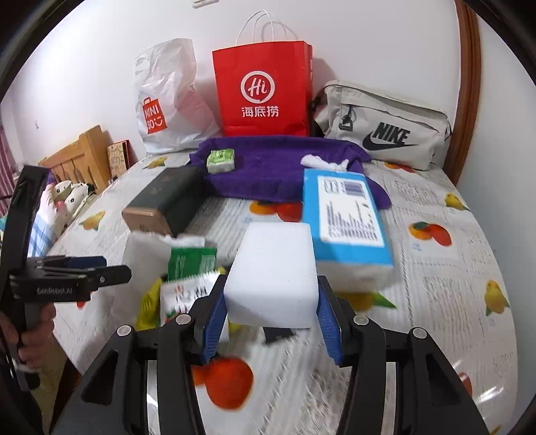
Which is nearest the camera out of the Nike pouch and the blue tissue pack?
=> blue tissue pack
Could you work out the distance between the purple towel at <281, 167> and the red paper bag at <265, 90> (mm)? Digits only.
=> 207
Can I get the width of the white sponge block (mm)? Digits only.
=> 48
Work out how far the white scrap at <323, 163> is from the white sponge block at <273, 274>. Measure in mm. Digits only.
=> 297
